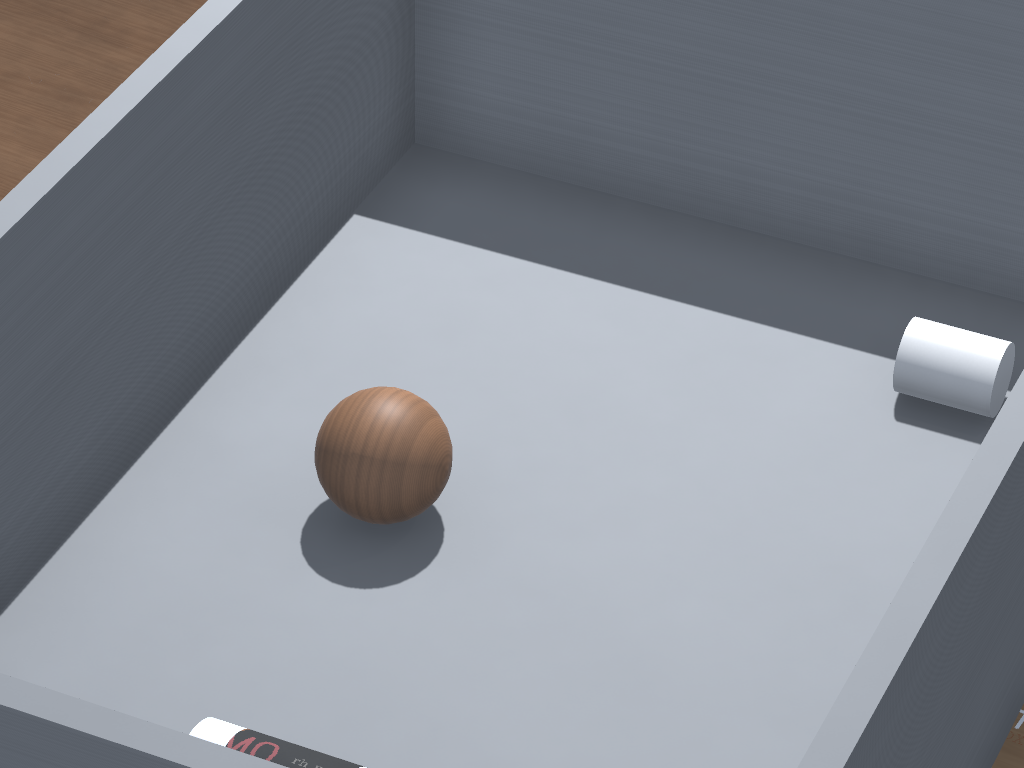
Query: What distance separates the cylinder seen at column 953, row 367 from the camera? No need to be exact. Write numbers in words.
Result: One hundred fifty-one centimetres.
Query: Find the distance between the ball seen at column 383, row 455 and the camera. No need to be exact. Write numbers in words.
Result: One hundred forty-two centimetres.
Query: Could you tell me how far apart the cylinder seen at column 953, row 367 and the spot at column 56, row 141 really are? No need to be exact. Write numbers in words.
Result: One hundred eighty-seven centimetres.
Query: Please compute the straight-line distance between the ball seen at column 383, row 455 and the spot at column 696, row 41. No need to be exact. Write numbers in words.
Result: Twenty-eight centimetres.
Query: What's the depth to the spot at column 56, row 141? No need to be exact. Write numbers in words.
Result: Three hundred twenty-seven centimetres.
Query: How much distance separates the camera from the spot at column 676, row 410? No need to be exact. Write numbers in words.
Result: One hundred fifty-three centimetres.
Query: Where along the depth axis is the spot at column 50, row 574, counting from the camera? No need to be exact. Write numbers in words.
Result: One hundred forty-three centimetres.
